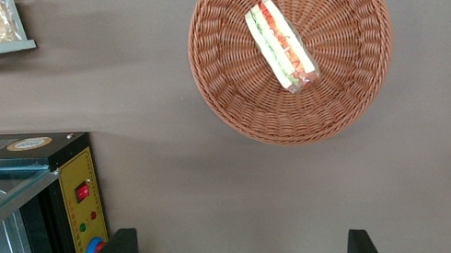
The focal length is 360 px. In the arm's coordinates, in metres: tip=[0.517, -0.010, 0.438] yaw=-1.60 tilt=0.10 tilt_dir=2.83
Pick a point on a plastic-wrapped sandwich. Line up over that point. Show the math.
Plastic-wrapped sandwich: at (294, 67)
Spot straight below the gripper: (270, 83)
Gap right in the image ≈ 0.034 m
Gap up in the image ≈ 0.039 m
Image right, in the arm's axes = (cos(yaw), sin(yaw)) = (cos(-1.60), sin(-1.60)) = (-0.029, -1.000)
Image up, in the arm's axes = (-sin(yaw), cos(yaw)) = (1.000, -0.029)
Move = gap right × image right + gap up × image up = 0.034 × (-0.029, -1.000) + 0.039 × (1.000, -0.029) = (0.038, -0.035) m
Goal = tip + move = (0.517, -0.010) + (0.038, -0.035) = (0.555, -0.045) m
Distance to move = √(0.038² + (-0.035)²) = 0.052 m
Lined up before moving (within 0.02 m)? 0.052 ≥ 0.02, so no
